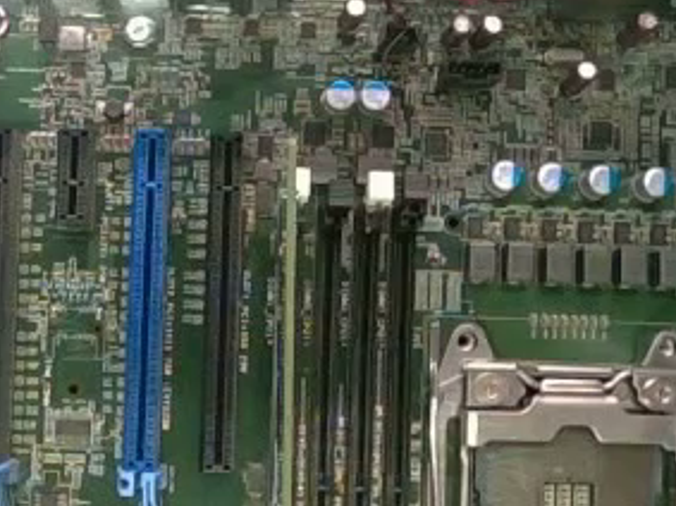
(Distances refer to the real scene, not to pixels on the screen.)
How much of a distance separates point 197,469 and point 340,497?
0.130 ft

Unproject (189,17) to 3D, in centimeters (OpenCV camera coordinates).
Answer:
(-4.2, -6.6, 26.2)

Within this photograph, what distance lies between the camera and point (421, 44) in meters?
0.268

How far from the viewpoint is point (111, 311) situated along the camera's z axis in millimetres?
253

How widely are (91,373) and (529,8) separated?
0.159 meters

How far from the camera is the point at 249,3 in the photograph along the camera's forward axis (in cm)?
26.5

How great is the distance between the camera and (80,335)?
25.1 centimetres

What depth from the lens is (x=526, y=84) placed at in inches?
10.69

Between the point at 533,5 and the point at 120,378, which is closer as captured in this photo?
the point at 120,378

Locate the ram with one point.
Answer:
(287,402)

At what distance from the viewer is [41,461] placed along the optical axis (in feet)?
0.810

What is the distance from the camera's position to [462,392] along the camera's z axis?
259 millimetres

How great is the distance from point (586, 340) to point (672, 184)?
0.048 metres

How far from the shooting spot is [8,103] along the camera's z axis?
0.834 feet

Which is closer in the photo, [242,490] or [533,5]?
[242,490]

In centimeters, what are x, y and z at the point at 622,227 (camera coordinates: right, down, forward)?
(7.8, -0.7, 27.0)

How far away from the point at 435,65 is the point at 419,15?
1.5 cm
